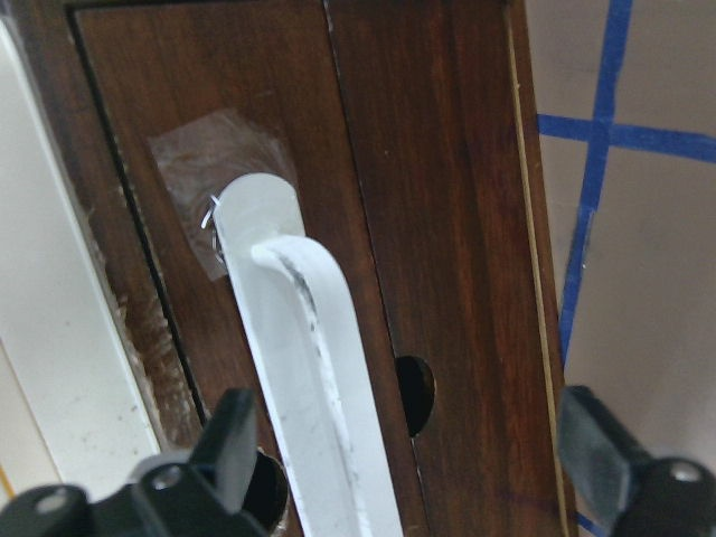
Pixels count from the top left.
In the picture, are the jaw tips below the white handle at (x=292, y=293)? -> Yes.
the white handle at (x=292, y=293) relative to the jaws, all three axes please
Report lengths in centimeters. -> 3.6 centimetres to the left, 2.7 centimetres up and 1.4 centimetres forward in the gripper frame.
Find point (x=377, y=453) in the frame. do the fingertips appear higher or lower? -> The fingertips are higher in the frame.
